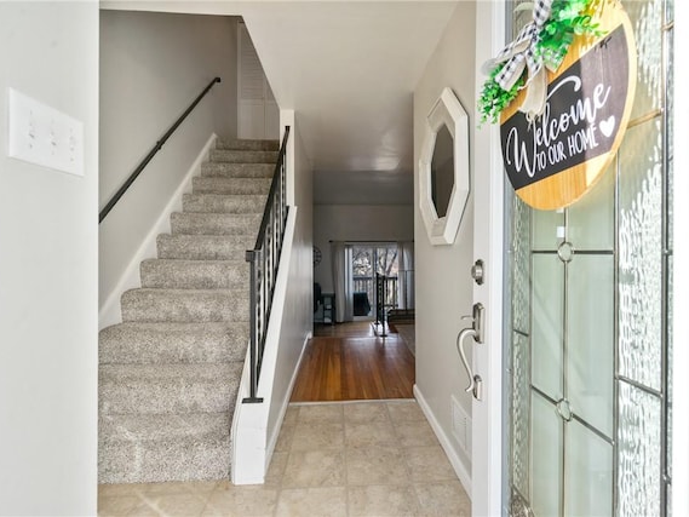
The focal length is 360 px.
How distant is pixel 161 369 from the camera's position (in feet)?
7.27

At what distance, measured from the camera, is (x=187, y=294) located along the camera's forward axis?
2.68 metres

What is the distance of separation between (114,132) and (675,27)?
2995 millimetres

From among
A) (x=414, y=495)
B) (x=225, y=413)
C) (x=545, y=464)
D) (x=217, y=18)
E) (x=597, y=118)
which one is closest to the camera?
(x=597, y=118)

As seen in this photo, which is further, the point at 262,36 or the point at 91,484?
the point at 262,36

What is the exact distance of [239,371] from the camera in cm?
221

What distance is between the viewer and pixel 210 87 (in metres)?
4.19

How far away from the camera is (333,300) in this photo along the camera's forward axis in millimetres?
8942

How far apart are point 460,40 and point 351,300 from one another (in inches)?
316

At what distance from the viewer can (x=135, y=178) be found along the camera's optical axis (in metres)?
2.74

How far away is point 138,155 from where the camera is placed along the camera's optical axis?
2874 millimetres

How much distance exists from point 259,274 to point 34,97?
1.53 metres

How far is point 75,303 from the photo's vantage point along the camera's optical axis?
87 centimetres

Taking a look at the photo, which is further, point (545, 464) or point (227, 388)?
point (227, 388)

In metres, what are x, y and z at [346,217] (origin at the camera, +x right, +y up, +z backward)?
(0.07, 0.97, -8.45)

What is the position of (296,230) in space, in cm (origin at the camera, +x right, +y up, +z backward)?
(-46, 27, -349)

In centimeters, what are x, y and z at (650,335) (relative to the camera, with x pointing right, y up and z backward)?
(49, -12, -55)

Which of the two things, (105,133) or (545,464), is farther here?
(105,133)

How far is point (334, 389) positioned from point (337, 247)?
5610mm

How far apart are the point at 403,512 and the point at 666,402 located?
1.48m

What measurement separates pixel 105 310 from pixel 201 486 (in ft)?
4.58

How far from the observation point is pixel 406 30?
206 centimetres

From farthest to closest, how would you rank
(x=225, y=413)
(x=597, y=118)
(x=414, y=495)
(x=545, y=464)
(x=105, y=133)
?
(x=105, y=133)
(x=225, y=413)
(x=414, y=495)
(x=545, y=464)
(x=597, y=118)
